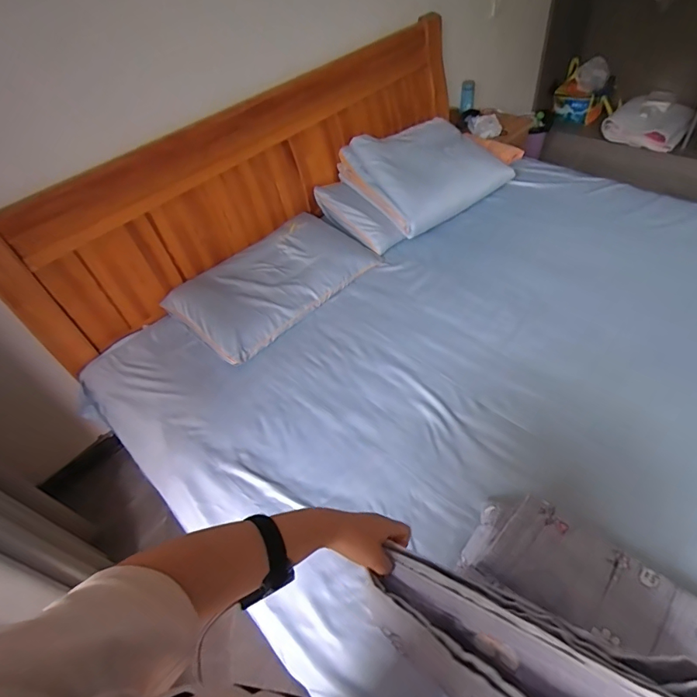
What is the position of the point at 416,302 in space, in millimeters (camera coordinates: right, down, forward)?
(216, -147, 1393)

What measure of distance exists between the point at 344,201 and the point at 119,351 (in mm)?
927

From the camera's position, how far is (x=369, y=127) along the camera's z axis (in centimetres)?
173.5

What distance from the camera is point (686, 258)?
1.44 metres

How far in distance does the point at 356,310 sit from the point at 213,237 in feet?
1.73

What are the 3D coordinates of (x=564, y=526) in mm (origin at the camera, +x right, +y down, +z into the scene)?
(401, 330, 813)

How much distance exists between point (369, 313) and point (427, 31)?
1.19 metres

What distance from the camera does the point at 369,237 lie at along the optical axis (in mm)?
1553

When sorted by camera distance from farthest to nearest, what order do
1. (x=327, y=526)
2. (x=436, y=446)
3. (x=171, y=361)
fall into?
1. (x=171, y=361)
2. (x=436, y=446)
3. (x=327, y=526)

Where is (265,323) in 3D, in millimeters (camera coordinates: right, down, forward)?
(-246, -75, 1306)

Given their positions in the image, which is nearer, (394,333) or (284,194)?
(394,333)

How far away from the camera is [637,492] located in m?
0.91

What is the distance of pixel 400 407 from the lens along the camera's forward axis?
1.14 meters

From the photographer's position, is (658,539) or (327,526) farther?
(658,539)

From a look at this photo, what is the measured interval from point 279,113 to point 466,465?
122.4cm

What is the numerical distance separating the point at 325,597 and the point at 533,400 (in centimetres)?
67.1

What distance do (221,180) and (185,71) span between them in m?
0.33

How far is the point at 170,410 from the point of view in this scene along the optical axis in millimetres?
1159

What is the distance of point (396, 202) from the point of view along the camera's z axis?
1.53 metres

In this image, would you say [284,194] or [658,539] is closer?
[658,539]

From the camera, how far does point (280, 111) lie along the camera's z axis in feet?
4.69

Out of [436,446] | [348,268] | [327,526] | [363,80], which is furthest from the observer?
[363,80]

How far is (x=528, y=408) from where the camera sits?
109.1cm
